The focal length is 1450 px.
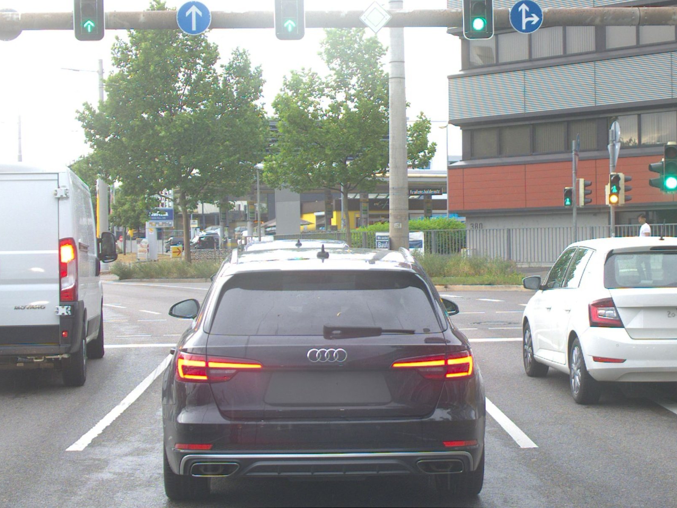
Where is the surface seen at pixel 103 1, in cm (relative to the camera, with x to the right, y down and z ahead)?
(-401, -429, 2480)

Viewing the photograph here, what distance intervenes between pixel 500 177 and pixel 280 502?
55.9m

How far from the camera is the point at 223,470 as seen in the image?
24.0 feet

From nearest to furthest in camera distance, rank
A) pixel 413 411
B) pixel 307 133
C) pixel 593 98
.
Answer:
1. pixel 413 411
2. pixel 307 133
3. pixel 593 98

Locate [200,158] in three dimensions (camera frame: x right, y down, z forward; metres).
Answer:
(-5.14, -3.53, 54.14)

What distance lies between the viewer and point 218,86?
187 feet

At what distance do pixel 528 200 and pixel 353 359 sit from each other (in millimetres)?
54987

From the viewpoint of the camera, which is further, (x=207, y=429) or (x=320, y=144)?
(x=320, y=144)

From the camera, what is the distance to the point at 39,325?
13802mm

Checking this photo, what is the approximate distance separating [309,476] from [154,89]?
49782 mm

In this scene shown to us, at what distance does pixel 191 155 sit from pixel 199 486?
48.1 m

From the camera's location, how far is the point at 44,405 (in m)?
13.0

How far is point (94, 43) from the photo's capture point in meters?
24.9

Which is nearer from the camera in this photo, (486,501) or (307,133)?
(486,501)

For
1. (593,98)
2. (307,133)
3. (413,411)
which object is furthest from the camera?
(593,98)

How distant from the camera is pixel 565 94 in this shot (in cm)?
6002

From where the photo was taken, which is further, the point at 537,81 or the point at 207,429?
the point at 537,81

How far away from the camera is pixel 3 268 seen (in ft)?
45.1

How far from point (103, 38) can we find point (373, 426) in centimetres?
1859

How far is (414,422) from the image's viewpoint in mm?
7275

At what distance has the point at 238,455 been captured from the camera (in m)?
7.30

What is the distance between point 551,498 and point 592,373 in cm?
515

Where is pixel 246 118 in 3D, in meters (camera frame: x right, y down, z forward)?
(-3.62, -5.27, 56.80)
